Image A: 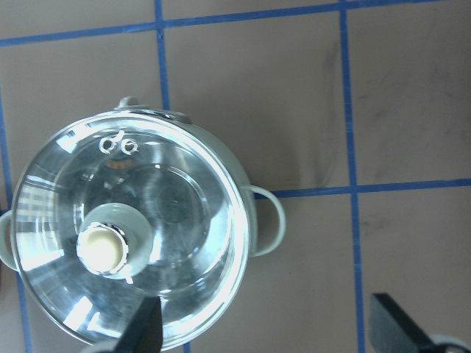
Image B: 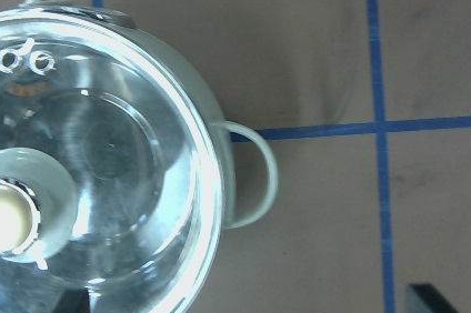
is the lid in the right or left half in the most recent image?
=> left
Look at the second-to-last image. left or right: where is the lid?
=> left
